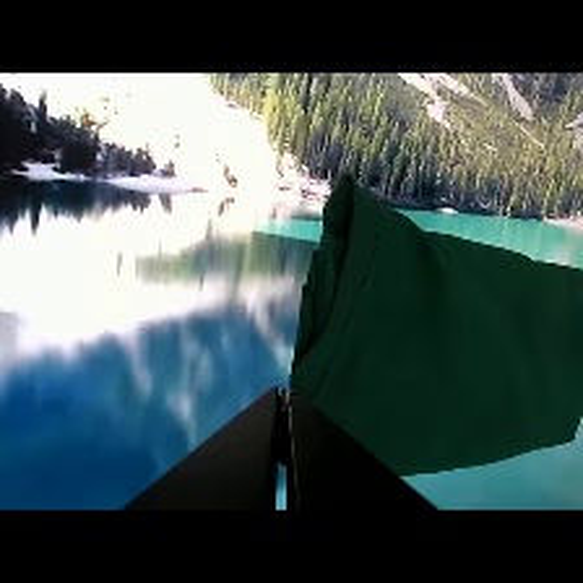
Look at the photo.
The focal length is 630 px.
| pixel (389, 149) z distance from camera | 16.2 in |
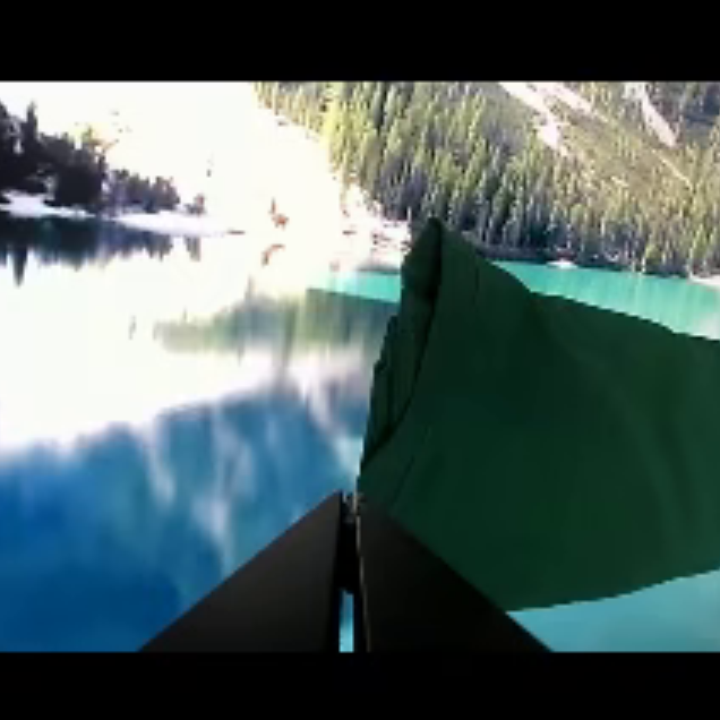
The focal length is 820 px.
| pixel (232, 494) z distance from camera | 15.2 in |
